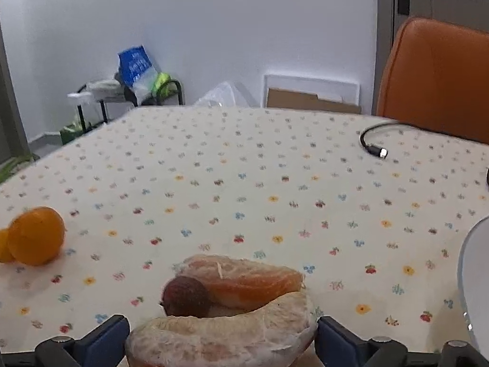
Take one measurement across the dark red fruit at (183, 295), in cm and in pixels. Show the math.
Real size ≈ 2.5 cm
Edge pixels: (161, 295), (209, 297)
Size in the image = sqrt((209 - 161)^2 + (297 - 295)^2) = 48 px
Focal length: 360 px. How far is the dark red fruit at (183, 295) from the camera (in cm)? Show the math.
Depth = focal length * real size / size in the image = 360 * 2.5 / 48 = 18.8 cm
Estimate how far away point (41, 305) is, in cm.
19.7
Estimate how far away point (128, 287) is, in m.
0.208
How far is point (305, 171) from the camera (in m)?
0.307
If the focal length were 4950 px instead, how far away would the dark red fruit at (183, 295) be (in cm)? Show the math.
Depth = focal length * real size / size in the image = 4950 * 2.5 / 48 = 257.8 cm
